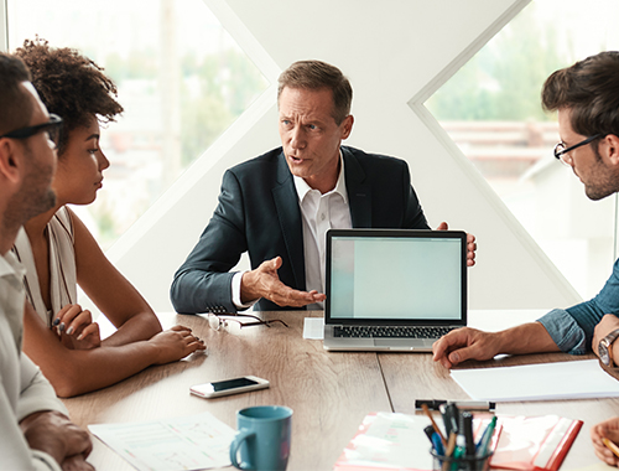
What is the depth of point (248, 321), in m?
1.922
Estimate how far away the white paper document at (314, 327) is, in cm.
186.2
